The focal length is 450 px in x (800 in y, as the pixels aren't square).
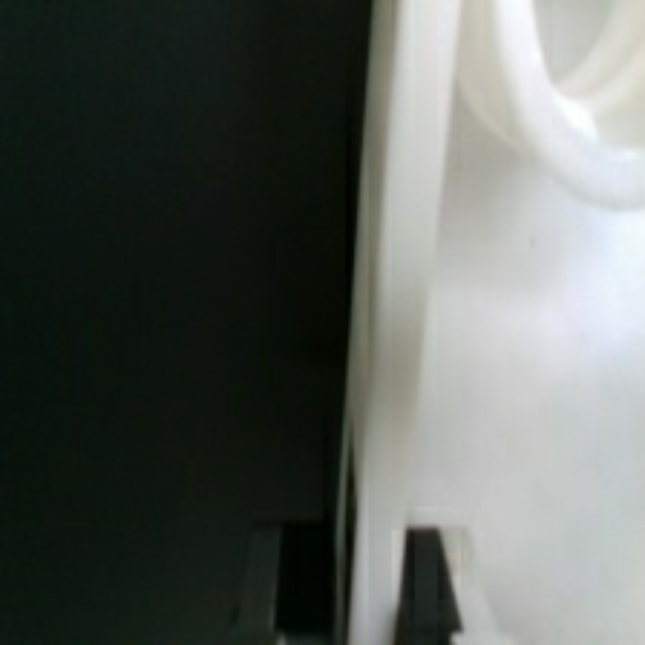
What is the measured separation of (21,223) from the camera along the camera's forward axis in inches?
3.80

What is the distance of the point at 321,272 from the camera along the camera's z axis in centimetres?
9.9

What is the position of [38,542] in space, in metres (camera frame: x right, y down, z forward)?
(-0.071, 0.031, 0.113)

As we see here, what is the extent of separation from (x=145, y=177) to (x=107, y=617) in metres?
0.066

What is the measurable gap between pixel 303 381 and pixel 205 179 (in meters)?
0.033

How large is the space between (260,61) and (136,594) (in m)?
0.080

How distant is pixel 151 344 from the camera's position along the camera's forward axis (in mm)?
102

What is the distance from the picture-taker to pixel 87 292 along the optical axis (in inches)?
3.92

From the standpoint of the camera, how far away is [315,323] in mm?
101

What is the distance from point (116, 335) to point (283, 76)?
0.049 m

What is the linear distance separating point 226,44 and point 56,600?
0.296 ft

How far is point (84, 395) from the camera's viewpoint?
10.4cm

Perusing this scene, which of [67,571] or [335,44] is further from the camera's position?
[67,571]

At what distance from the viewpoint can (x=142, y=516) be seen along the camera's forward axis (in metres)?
0.111

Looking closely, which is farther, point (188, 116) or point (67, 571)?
point (67, 571)

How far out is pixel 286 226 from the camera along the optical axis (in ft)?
0.316

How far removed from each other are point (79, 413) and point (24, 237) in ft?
0.081

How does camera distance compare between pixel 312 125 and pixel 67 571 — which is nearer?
pixel 312 125

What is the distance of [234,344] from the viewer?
10.1 centimetres

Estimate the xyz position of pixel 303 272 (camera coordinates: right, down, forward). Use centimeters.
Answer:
(-0.5, -0.6, 9.9)

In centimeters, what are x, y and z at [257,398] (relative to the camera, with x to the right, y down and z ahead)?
(-1.6, 1.1, 10.4)
